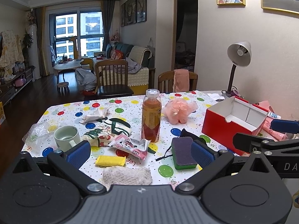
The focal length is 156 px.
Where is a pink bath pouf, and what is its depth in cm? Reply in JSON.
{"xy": [176, 109], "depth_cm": 61.4}
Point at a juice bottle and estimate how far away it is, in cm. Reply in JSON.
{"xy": [151, 115], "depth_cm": 49.1}
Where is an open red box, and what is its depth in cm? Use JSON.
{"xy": [233, 124], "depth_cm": 45.9}
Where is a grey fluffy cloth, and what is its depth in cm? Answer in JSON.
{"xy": [126, 176], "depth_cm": 36.0}
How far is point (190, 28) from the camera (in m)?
3.595
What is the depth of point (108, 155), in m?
0.469
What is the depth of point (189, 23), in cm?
360.0
